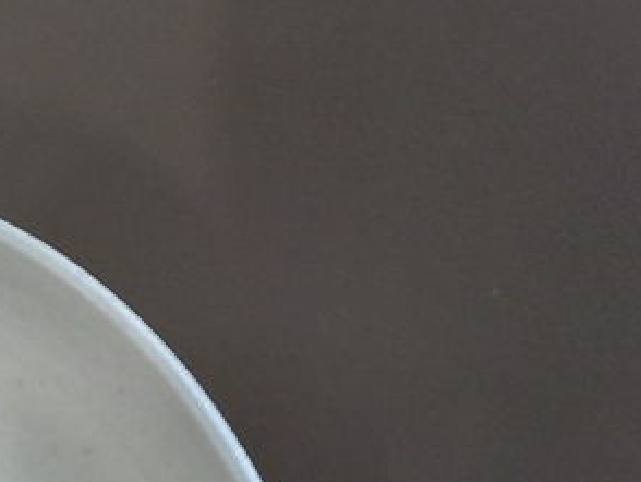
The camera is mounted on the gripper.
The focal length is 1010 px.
In three-dimensional space, how far apart are the surface at (83, 297) and the surface at (454, 49)? -> The distance is about 3.3 inches.
Please give distance of the surface at (345, 33) from the surface at (491, 75). -> Roughly 1.2 inches.
What depth does the camera see the surface at (83, 297) at? -> Close to 7.1 inches.
How far away from the viewer does the surface at (491, 75) sit? -> That's 7.6 inches.
How far from the camera would you say the surface at (345, 33) is? -> 8.0 inches, roughly.
